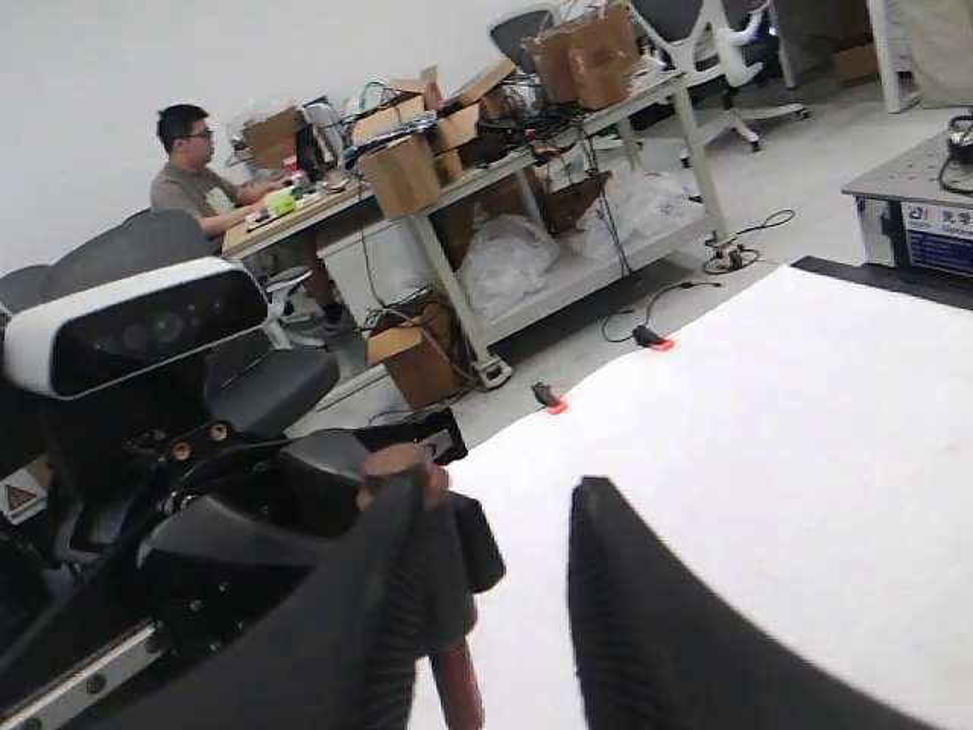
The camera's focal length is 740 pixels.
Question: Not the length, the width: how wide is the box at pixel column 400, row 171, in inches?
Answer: The physical width of the box at pixel column 400, row 171 comes out to 8.8 in.

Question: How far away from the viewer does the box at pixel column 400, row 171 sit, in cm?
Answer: The depth of the box at pixel column 400, row 171 is 242.9 cm.

